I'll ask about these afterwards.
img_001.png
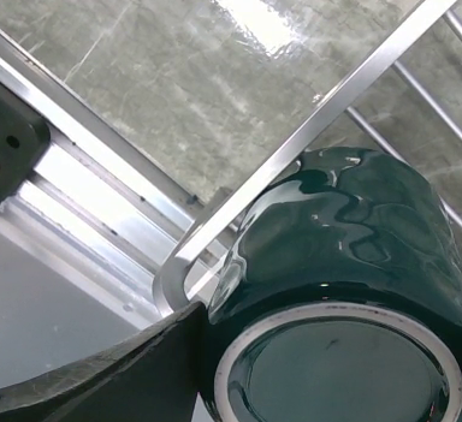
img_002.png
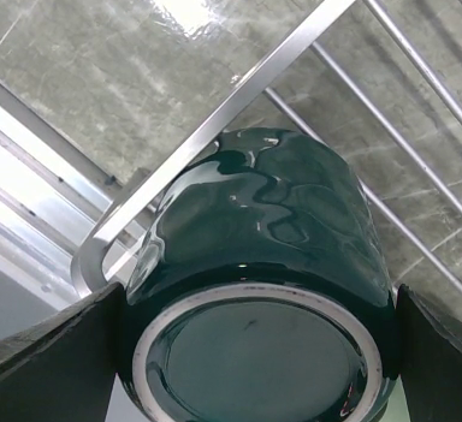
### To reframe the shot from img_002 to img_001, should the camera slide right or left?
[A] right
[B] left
[B]

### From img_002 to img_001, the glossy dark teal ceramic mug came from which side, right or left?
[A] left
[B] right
[A]

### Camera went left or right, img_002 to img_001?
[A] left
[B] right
[A]

